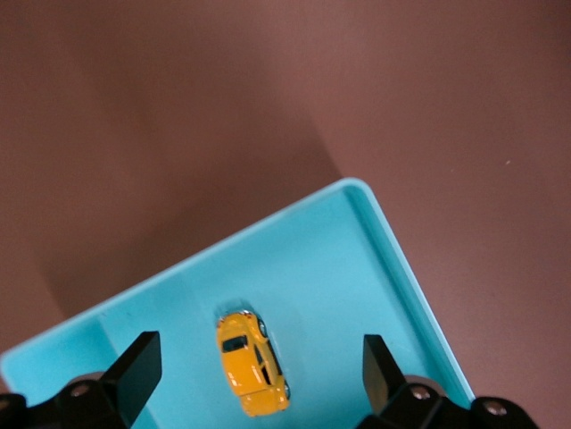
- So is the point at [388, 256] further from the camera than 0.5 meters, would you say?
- No
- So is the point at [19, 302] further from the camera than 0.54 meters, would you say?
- No
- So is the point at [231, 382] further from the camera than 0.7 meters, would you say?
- No
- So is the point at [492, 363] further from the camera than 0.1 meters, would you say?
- Yes
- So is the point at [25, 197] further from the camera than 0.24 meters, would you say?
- Yes
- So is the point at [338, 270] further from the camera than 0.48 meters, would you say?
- No
